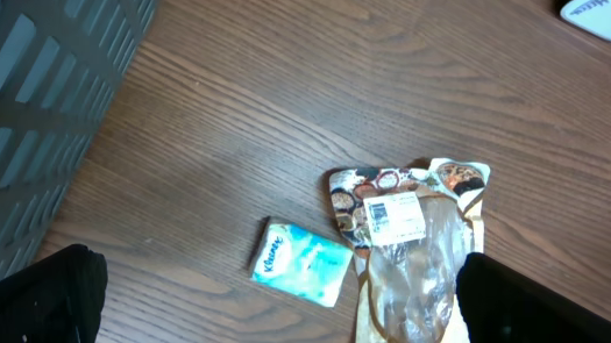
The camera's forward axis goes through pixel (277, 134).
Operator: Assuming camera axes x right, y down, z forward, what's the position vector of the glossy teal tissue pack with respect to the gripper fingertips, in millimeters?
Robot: 20, 71, 214
